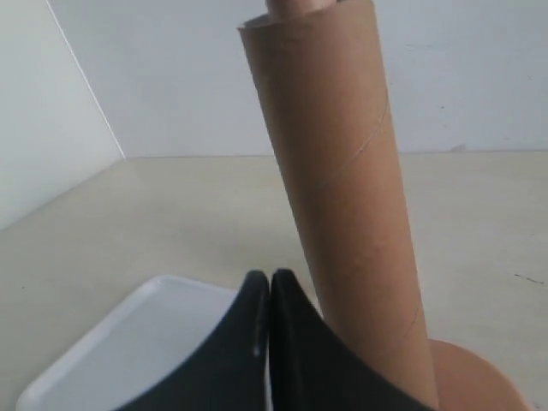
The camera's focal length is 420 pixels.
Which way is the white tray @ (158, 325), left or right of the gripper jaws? left
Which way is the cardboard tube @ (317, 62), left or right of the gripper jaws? right
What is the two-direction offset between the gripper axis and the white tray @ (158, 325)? left: 0.116 m, down: 0.218 m
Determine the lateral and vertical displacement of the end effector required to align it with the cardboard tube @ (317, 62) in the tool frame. right: 0.016 m, up: 0.062 m
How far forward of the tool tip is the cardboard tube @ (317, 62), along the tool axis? about 0.046 m
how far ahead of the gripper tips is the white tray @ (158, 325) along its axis about 0.265 m
